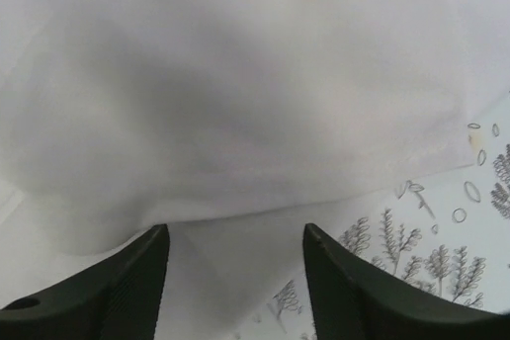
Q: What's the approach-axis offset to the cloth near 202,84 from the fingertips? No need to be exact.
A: Around 0.04 metres to go.
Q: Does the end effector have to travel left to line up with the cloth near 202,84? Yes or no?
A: yes
